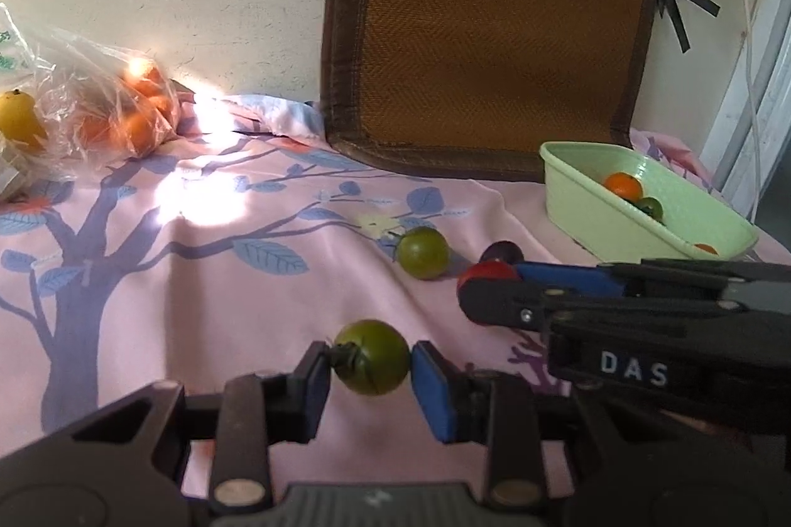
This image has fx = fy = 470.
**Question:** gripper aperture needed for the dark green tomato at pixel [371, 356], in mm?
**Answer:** 21

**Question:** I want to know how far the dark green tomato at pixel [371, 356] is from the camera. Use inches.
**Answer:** 5.4

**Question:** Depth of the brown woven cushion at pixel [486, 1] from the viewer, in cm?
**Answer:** 37.8

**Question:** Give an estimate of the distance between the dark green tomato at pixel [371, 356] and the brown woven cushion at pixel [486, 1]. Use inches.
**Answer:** 14.3

